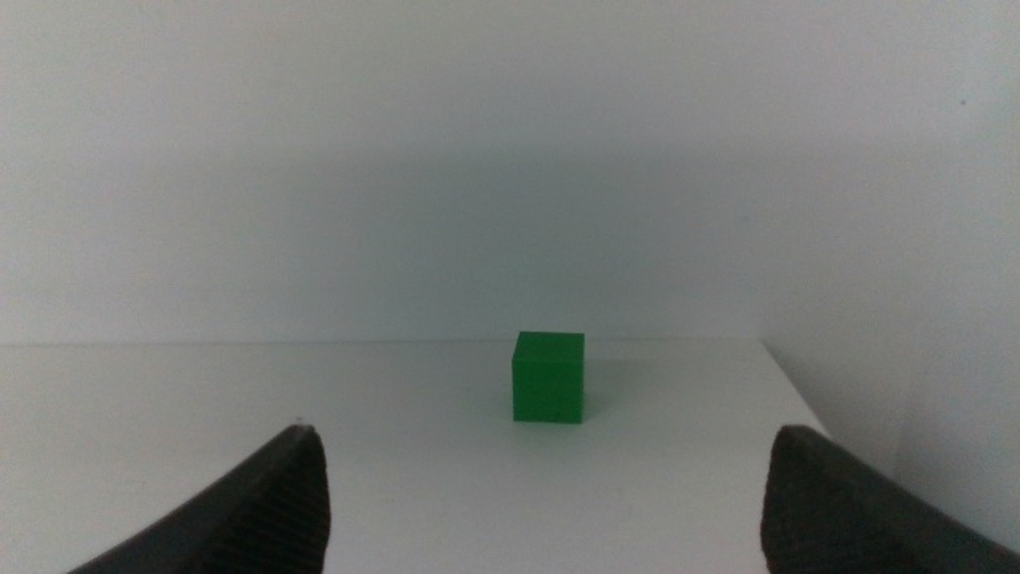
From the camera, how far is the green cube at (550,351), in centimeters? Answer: I'd say 53.9 cm.
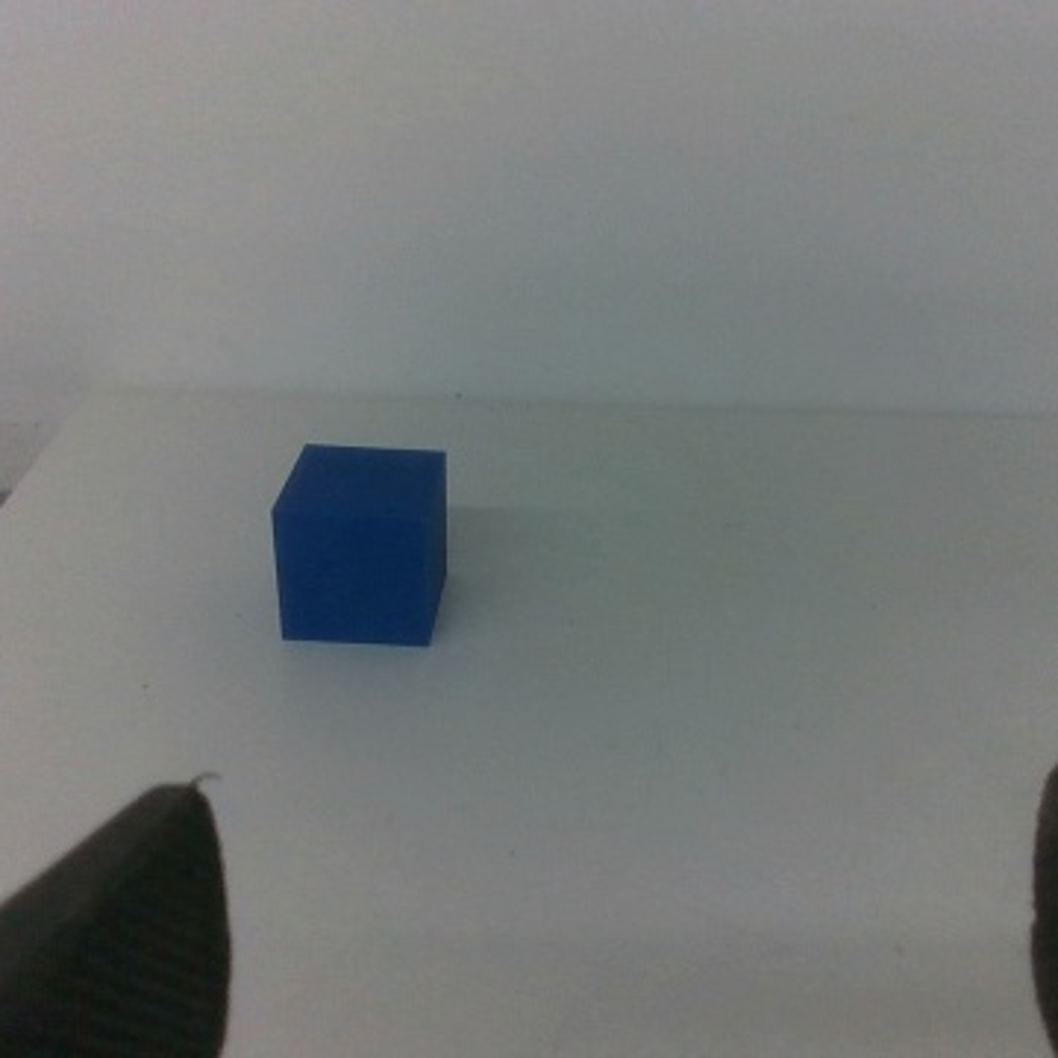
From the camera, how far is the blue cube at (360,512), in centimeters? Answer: I'd say 43.2 cm.
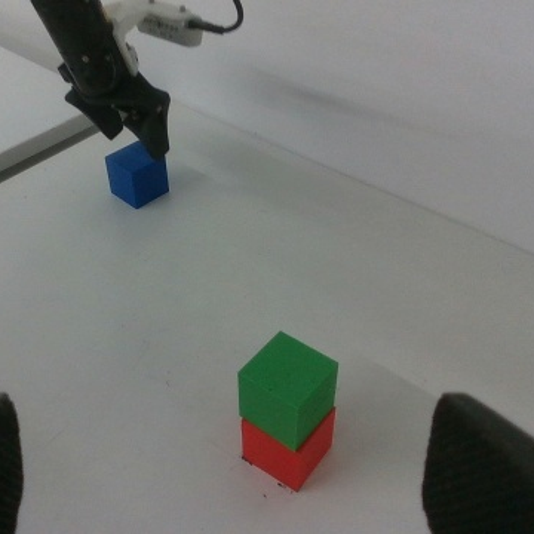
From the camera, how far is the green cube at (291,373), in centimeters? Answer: I'd say 45.8 cm.
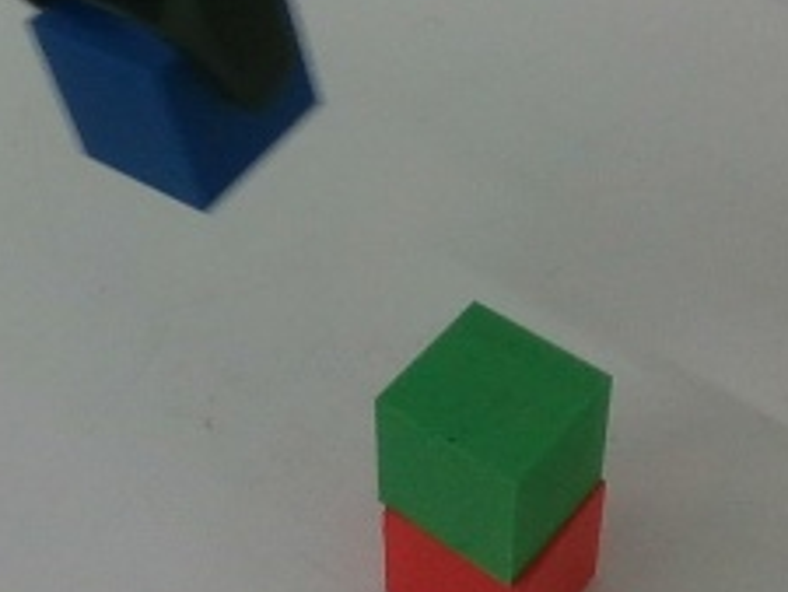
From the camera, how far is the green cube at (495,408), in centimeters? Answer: I'd say 45.4 cm.
